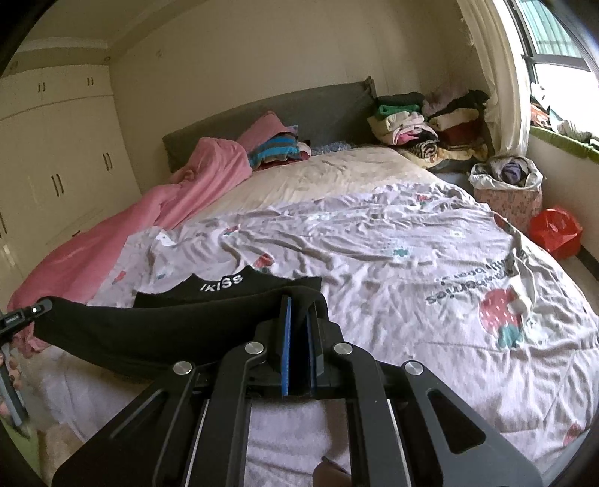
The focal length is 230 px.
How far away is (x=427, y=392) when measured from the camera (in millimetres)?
52

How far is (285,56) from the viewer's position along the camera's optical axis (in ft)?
5.522

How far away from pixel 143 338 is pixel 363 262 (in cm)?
37.5

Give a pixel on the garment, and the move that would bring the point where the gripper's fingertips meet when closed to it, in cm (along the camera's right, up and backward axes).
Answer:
[150,330], offset (-12.7, -3.5, -2.9)

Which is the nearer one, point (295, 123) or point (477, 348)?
point (477, 348)

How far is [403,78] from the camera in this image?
5.496 feet

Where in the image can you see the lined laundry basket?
(509, 191)

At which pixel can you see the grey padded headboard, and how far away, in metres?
(300,105), 1.778 metres

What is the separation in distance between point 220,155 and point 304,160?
1.982 ft

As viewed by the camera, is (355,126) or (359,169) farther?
(355,126)

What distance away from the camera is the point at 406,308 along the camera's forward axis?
298 millimetres

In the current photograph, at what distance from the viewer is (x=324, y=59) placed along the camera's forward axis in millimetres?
1675

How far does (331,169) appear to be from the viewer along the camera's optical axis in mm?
1210

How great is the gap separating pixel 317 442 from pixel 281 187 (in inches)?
41.95

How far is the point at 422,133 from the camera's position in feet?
4.282

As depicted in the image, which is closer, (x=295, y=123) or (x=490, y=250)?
(x=490, y=250)

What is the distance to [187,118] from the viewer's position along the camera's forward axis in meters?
2.002

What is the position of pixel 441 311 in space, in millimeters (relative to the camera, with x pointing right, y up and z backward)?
(201, -91, -267)

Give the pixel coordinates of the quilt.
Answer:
(412, 262)

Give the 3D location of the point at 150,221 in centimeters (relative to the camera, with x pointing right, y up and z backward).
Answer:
(-66.3, 10.9, -88.2)

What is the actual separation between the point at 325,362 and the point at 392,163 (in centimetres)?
119.7
